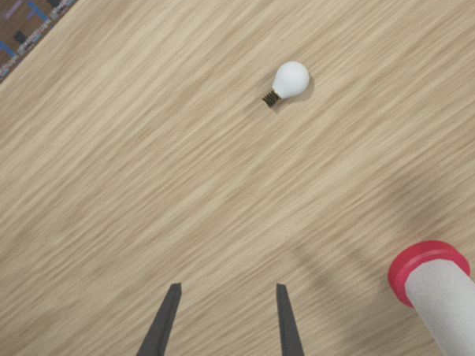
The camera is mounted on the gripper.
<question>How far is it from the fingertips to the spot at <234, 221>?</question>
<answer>The straight-line distance between the gripper tips and the spot at <234, 221> is 0.195 meters.</answer>
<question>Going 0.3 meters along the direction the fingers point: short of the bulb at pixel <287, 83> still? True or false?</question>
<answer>false</answer>
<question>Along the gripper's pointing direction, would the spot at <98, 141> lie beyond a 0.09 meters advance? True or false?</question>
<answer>true</answer>
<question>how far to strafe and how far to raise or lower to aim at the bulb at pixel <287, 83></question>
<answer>The in-plane displacement between the gripper axis and the bulb at pixel <287, 83> amounts to 0.040 meters right and 0.079 meters up.</answer>
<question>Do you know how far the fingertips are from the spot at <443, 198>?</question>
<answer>The spot at <443, 198> sits 0.297 meters from the gripper's fingertips.</answer>
